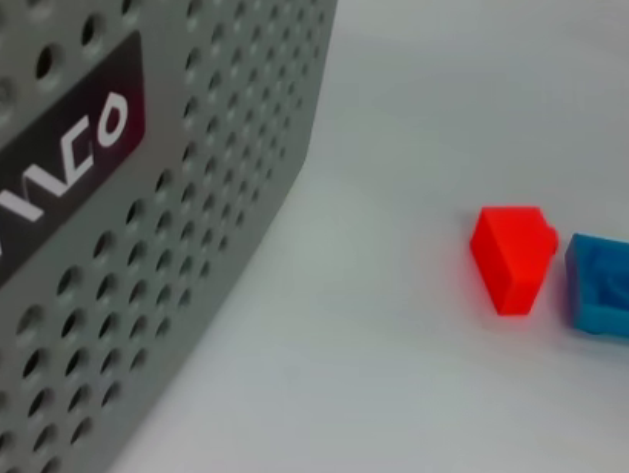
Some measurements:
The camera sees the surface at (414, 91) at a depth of 14 inches.
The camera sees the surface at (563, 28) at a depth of 16 inches.
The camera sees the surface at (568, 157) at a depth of 13 inches.
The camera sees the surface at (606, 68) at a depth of 15 inches.
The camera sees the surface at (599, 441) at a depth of 10 inches.
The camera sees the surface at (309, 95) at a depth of 10 inches.
